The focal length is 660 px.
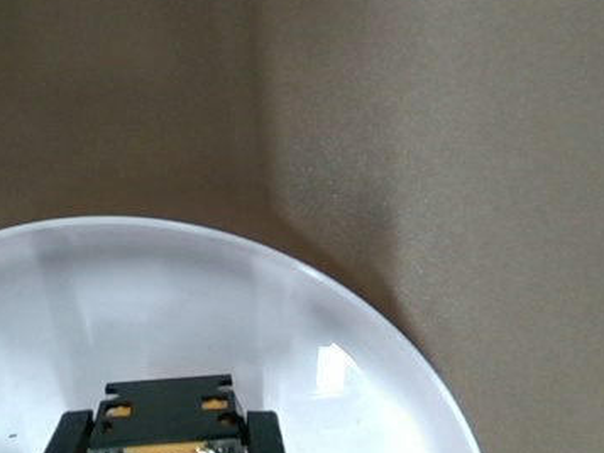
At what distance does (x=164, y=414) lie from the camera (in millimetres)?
150

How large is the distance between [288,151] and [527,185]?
5.8 cm

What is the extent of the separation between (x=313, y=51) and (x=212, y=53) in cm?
2.4

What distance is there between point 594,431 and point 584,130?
0.262ft

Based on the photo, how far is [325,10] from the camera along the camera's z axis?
0.495ft

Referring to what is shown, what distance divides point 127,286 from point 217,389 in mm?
34

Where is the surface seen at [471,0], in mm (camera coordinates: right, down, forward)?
(38, -52, 153)

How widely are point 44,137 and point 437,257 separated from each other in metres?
0.101

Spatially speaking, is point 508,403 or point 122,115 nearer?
point 122,115

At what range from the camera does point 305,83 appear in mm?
155

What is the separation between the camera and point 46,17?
145 millimetres

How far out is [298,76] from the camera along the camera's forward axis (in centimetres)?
15.4

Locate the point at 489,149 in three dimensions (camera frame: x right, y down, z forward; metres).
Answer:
(0.044, -0.018, 0.162)

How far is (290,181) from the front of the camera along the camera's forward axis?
0.526ft

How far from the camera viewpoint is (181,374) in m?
0.168

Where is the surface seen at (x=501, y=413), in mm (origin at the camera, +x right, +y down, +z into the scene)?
(51, 49, 181)

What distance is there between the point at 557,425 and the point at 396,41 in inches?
4.28

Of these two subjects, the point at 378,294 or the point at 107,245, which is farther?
the point at 378,294

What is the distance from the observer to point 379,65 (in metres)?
0.155

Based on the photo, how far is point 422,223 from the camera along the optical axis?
0.166m
